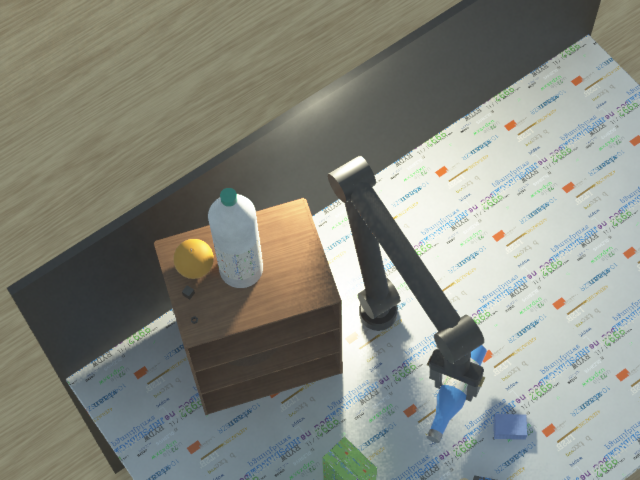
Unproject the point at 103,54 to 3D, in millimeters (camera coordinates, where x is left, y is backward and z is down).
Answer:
(706, -4235, -605)

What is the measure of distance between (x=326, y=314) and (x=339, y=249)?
39.5cm

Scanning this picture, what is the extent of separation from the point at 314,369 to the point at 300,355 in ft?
0.46

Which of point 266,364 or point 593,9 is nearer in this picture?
point 266,364

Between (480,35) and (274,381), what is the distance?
2.977 feet

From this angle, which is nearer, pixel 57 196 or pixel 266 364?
pixel 266 364

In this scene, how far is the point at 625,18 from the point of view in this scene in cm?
425.7

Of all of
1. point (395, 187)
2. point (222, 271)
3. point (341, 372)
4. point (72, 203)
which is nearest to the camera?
point (222, 271)

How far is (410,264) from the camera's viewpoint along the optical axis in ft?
8.31

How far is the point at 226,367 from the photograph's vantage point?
9.174 ft

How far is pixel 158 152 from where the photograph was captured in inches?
160.21

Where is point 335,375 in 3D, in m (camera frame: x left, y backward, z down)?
(-0.035, -2.933, 0.306)

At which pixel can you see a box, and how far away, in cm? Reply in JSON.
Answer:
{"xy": [510, 426], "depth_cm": 283.9}

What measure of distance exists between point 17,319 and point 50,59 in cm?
91.6

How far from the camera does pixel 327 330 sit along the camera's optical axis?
268.4cm

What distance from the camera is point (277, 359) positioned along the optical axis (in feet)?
9.19

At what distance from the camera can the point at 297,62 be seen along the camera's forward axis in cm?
420.7

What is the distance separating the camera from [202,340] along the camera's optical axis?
2535 mm
